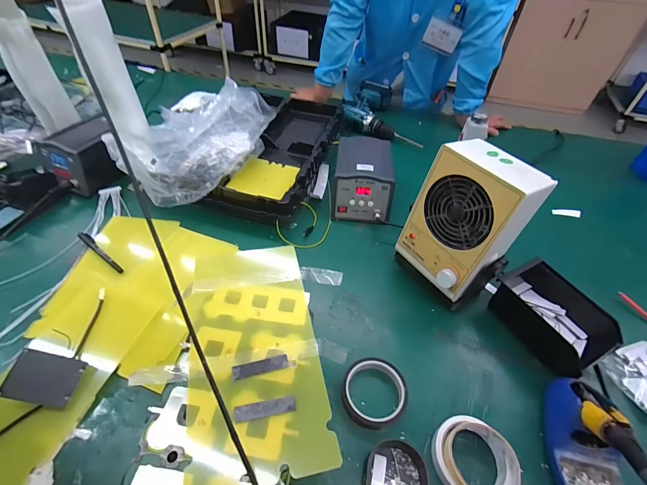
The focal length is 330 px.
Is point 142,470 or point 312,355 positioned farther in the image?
point 312,355

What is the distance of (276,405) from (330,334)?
0.219 meters

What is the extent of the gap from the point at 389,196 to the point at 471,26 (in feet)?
1.736

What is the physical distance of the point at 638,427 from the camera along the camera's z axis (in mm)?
460

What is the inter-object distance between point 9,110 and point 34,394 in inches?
35.64

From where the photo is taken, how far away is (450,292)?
52.7cm

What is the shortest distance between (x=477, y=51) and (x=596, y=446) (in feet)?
2.866

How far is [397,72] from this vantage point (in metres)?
1.040

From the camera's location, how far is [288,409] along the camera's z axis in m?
0.325

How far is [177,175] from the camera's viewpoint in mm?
677

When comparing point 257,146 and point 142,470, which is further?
point 257,146

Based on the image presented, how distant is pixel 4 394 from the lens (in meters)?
0.408

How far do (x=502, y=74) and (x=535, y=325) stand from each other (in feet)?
8.266

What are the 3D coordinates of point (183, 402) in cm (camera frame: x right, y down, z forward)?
(-13.9, 15.8, 32.4)

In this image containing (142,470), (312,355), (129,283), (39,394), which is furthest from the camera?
(129,283)

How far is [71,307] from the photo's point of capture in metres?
0.511

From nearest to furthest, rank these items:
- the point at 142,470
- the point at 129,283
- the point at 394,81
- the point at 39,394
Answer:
the point at 142,470, the point at 39,394, the point at 129,283, the point at 394,81

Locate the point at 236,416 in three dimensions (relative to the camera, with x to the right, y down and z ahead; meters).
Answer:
(-0.085, 0.168, 0.317)

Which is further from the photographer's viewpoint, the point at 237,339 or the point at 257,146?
the point at 257,146

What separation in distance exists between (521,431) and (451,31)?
36.42 inches

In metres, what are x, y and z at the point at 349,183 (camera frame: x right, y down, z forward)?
(0.054, -0.122, 0.682)

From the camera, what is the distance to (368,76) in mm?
1122

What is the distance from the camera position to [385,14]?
0.909m
